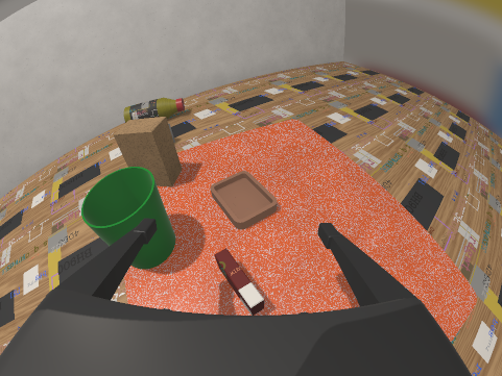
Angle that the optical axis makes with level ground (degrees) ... 44
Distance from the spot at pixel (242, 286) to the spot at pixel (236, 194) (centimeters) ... 13.0
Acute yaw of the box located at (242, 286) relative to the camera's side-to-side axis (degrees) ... 56
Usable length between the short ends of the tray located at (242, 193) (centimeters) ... 6.3
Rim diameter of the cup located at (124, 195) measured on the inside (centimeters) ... 7.3
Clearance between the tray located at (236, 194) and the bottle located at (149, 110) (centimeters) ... 25.6
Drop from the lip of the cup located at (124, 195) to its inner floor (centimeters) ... 7.3
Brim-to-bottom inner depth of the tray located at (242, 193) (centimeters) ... 0.8
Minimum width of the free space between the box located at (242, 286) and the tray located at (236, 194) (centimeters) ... 4.1
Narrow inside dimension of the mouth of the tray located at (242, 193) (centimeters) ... 4.6
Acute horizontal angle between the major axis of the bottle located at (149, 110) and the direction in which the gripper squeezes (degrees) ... 8
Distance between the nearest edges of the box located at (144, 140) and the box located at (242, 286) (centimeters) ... 14.2
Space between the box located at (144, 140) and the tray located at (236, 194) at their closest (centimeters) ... 6.1
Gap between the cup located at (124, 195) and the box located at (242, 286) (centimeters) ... 5.4
